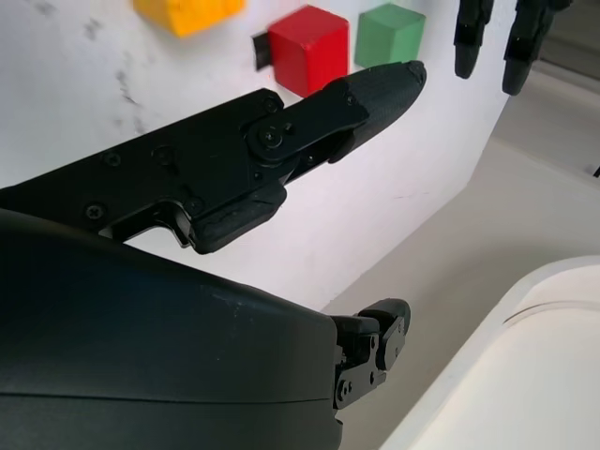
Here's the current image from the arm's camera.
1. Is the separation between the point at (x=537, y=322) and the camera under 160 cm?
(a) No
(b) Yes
b
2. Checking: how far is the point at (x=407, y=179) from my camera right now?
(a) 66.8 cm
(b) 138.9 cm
a
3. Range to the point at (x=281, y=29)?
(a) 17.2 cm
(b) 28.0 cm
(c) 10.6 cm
b
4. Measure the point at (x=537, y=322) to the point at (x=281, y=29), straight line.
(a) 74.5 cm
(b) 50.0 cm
a
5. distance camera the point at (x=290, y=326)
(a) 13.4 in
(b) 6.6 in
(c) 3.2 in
c
